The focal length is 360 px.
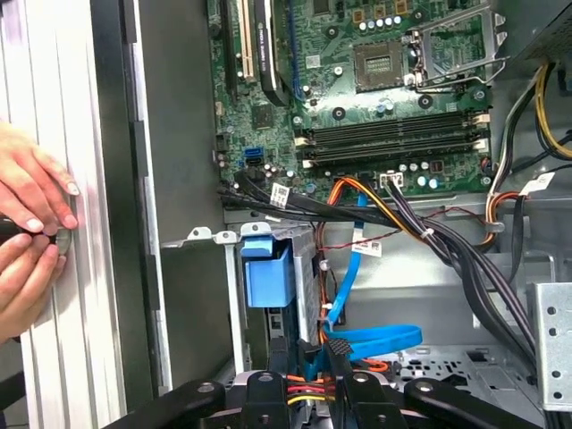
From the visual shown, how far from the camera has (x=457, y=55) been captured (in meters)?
0.298

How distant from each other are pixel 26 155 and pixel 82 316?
195 mm

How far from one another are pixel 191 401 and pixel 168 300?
0.496 feet

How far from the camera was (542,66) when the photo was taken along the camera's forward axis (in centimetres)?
27.6

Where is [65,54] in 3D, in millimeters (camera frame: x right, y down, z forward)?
(-254, -191, 409)

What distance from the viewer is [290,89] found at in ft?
1.004

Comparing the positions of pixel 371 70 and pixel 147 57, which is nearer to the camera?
pixel 147 57

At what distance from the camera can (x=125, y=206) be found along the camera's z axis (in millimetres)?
197

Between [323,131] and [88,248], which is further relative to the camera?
[88,248]

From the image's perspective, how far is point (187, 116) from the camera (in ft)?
0.924

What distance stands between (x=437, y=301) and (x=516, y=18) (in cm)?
23.4

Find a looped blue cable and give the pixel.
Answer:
(375, 338)

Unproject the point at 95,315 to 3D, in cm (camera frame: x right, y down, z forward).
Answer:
(-22.2, 11.4, 41.4)

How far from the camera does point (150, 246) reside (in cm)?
20.2

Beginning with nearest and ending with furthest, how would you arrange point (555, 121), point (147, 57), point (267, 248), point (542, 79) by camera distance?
point (267, 248) < point (147, 57) < point (542, 79) < point (555, 121)

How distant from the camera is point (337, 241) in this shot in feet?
1.129

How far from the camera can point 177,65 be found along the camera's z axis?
0.886ft
